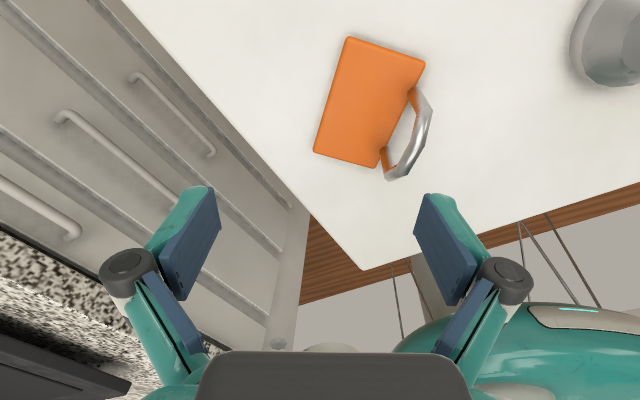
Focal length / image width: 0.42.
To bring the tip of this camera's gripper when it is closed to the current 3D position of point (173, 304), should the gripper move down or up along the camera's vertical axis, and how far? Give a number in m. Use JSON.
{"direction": "down", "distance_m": 0.024}

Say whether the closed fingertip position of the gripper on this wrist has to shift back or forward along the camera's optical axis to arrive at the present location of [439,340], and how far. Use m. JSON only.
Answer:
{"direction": "back", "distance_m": 0.062}

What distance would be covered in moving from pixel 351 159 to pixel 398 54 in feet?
0.34

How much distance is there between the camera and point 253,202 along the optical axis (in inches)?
35.08

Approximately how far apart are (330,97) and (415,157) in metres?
0.09

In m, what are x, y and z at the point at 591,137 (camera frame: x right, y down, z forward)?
(0.257, -0.059, 0.266)

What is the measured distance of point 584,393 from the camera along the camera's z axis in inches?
15.90

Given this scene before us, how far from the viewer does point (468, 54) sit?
22.8 centimetres

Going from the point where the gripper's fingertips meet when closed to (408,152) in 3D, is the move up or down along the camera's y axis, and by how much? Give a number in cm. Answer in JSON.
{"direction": "up", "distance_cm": 4.0}

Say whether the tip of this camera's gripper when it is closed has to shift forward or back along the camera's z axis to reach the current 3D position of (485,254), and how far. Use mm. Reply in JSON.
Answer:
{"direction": "back", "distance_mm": 38}

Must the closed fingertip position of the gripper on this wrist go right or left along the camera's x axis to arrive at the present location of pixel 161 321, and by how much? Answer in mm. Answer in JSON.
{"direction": "left", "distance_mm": 41}

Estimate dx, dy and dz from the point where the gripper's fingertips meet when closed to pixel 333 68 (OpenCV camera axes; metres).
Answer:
(0.012, -0.118, 0.105)

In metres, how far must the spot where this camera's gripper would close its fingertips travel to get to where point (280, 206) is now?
0.89

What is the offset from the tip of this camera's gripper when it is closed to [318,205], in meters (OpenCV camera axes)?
(-0.001, 0.002, 0.206)

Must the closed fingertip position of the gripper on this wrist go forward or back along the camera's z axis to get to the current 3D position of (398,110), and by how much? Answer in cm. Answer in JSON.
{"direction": "forward", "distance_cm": 11.6}

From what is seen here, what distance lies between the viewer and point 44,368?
0.43 metres

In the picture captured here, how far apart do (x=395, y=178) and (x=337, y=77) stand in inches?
3.89

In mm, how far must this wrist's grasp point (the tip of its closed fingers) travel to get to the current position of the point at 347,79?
150

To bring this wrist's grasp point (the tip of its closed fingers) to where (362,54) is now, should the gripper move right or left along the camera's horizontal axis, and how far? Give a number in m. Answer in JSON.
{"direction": "right", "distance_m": 0.035}

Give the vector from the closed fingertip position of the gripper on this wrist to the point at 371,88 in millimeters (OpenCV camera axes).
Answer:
(45, -101, 106)
